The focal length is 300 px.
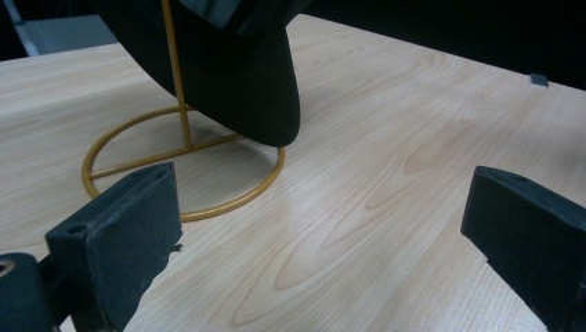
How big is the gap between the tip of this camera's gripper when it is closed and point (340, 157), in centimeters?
15.4

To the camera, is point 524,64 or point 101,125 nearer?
point 101,125

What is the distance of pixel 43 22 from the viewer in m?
1.333

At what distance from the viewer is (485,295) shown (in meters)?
0.166

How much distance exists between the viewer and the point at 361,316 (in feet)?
0.505

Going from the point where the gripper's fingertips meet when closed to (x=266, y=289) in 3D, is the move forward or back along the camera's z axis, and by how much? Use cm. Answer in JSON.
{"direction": "forward", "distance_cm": 4.9}

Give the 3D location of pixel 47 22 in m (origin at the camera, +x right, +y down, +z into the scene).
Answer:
(-1.107, -0.647, 1.343)

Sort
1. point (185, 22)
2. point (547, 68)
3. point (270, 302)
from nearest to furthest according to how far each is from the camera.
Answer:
point (270, 302) → point (185, 22) → point (547, 68)

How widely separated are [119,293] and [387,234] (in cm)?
16.7

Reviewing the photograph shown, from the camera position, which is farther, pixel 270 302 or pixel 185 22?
pixel 185 22

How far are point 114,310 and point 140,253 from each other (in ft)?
0.043

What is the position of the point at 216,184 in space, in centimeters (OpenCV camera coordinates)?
(-5.8, 1.4, 22.6)

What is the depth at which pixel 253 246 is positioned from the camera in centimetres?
18.4

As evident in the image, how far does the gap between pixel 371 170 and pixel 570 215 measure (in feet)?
0.612

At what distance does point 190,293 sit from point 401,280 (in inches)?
4.63

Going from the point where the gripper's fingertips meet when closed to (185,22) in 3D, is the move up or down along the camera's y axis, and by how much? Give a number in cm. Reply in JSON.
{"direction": "up", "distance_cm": 9.9}

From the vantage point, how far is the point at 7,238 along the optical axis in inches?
7.06

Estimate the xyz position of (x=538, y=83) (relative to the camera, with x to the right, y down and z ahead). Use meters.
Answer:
(0.357, -0.120, 0.433)

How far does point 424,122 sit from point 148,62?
27.0cm

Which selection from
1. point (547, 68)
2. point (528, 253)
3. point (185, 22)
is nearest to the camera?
point (528, 253)

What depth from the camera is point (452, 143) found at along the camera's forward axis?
292mm

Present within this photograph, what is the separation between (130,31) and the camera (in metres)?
0.199

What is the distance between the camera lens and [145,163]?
241 mm

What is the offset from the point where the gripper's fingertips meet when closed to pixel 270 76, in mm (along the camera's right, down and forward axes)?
(-24, -62, 68)

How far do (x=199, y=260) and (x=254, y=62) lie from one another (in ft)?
0.389

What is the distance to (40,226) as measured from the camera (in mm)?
188

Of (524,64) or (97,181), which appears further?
(524,64)
